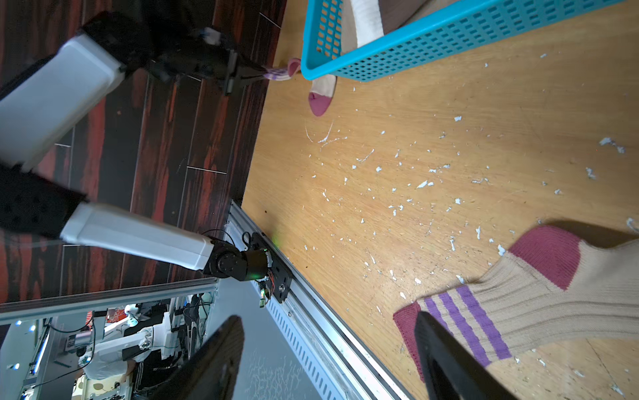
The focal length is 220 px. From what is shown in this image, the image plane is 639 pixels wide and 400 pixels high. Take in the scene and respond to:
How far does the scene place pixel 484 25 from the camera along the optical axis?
207 millimetres

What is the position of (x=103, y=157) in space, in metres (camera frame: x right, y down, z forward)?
(-0.514, -0.092, 0.526)

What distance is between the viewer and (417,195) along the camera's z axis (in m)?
0.287

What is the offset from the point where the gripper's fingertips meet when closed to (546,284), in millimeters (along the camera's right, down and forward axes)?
(196, 19, 99)

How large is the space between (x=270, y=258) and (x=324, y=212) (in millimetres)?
184

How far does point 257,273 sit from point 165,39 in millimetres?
420

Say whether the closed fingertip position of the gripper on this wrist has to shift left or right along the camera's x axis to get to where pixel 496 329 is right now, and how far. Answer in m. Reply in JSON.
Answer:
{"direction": "right", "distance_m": 0.169}

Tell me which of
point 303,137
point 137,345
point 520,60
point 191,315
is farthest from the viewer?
point 137,345

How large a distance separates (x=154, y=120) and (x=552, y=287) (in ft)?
2.506

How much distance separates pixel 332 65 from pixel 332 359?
1.333 ft

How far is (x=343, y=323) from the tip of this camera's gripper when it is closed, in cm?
29.8

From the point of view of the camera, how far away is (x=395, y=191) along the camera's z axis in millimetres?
310

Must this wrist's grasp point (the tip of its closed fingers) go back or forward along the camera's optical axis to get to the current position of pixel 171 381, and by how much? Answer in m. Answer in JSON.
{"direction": "back", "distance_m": 0.033}

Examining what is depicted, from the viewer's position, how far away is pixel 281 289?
466 millimetres

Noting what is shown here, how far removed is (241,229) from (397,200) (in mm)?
504

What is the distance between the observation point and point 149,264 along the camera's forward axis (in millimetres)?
680

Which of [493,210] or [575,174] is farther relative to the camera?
[493,210]

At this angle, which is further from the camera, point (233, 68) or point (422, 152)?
point (233, 68)

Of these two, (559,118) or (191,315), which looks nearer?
(559,118)

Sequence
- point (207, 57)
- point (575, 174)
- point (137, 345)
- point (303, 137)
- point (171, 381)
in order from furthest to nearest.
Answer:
point (137, 345)
point (303, 137)
point (207, 57)
point (575, 174)
point (171, 381)

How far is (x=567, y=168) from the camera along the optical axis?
0.193 meters

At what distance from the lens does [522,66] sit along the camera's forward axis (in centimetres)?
22.2

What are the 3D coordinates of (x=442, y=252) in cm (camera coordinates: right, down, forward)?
(14.1, 5.8, 26.0)

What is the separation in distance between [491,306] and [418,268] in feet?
0.251

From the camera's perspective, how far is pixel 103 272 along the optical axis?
0.619m

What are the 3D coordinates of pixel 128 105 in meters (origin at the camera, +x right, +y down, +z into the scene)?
(-0.455, -0.206, 0.528)

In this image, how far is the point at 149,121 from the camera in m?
0.558
